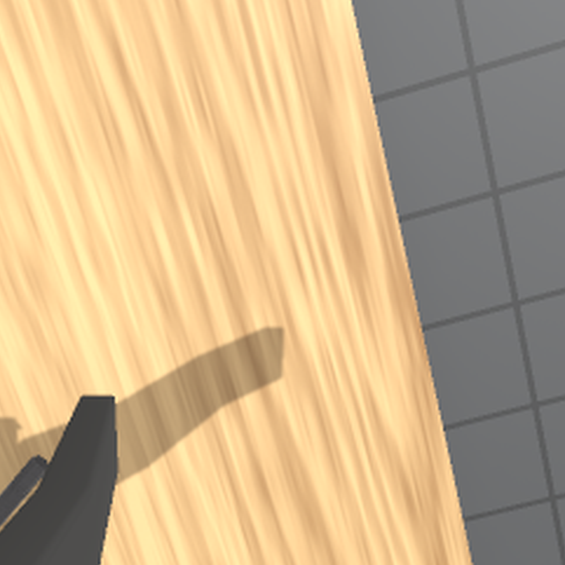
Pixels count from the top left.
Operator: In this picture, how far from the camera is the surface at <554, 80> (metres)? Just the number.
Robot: 0.23
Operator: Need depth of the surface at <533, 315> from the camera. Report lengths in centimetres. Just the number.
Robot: 25
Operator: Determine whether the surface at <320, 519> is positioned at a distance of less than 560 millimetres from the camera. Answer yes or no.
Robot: yes
